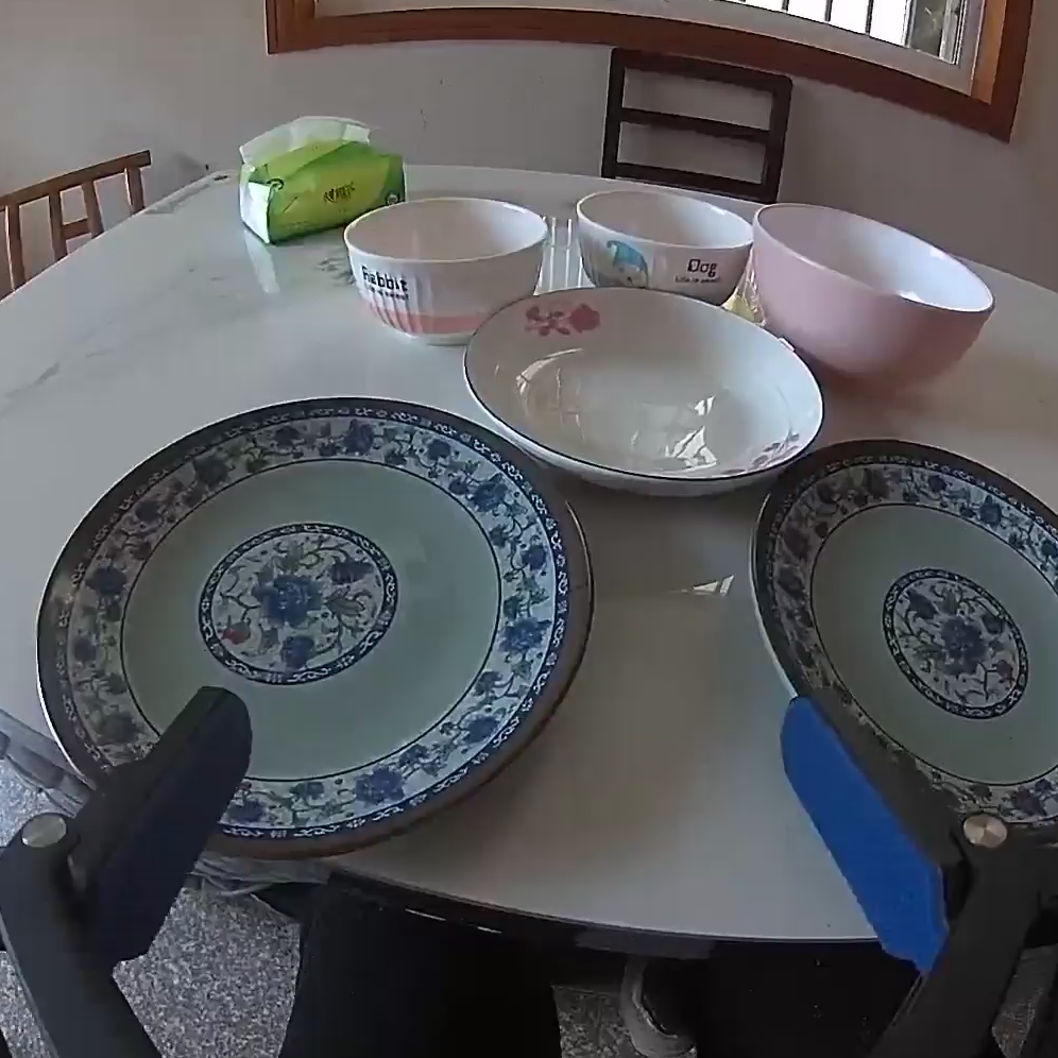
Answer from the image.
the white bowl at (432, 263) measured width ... 9.8 centimeters.
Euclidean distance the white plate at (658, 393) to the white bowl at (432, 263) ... 13.2 centimeters.
